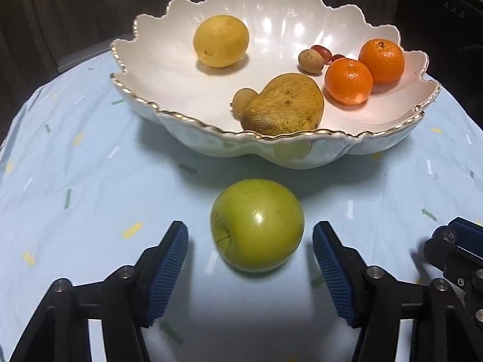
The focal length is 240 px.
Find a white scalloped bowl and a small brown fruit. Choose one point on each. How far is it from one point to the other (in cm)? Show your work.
White scalloped bowl: at (173, 90), depth ~ 20.3 cm
Small brown fruit: at (236, 105), depth ~ 18.3 cm
Difference across the image ~ 6.2 cm
Depth difference = 20.3 - 18.3 = 2.0 cm
Straight-line distance = sqrt(difference across the image**2 + depth difference**2) = sqrt(6.2**2 + 2.0**2) = 6.5 cm
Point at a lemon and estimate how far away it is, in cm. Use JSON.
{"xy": [221, 40], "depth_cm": 20.1}
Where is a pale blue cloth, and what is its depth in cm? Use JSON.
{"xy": [90, 184], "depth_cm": 15.3}
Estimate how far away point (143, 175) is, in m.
0.162
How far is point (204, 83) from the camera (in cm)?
22.2
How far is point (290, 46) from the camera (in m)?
0.273
